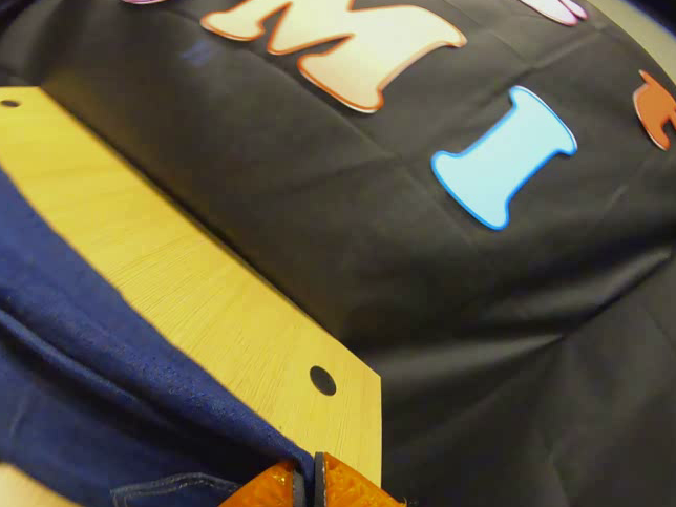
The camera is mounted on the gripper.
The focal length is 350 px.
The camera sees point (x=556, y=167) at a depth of 43.8 cm.
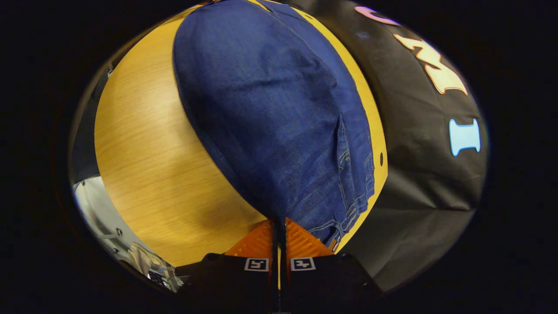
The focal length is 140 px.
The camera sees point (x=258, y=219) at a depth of 12.8 cm.
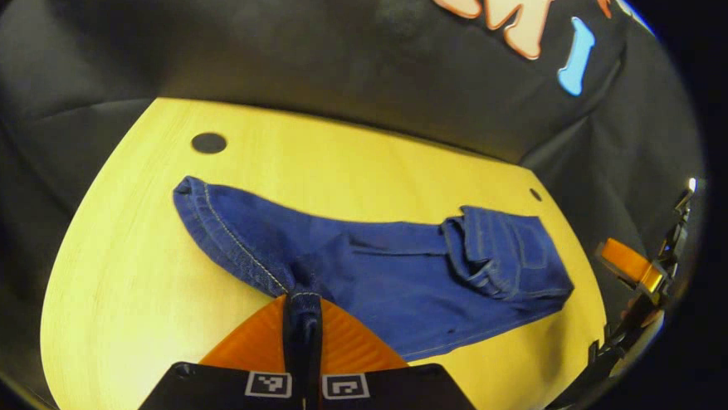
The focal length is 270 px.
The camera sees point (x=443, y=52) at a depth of 39.0 cm.
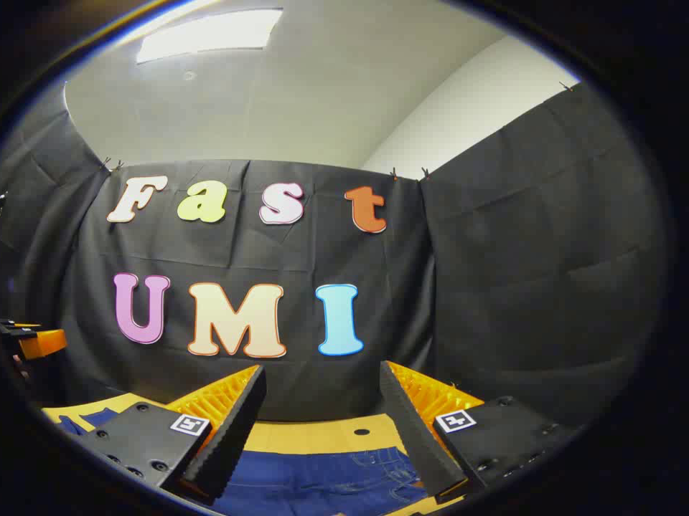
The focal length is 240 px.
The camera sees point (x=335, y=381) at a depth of 69.5 cm.
